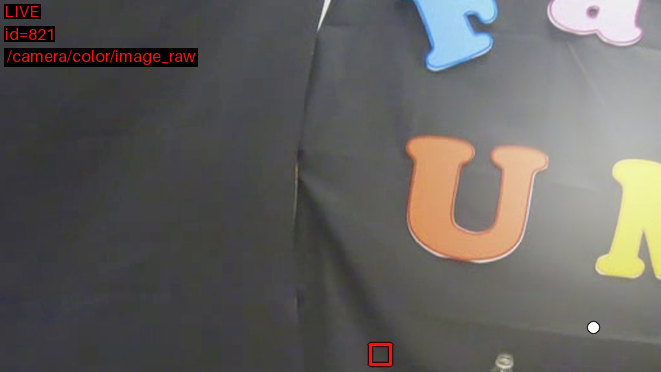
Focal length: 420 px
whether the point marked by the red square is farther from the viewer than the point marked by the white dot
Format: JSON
{"result": true}
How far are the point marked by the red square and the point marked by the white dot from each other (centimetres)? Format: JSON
{"result_cm": 51.0}
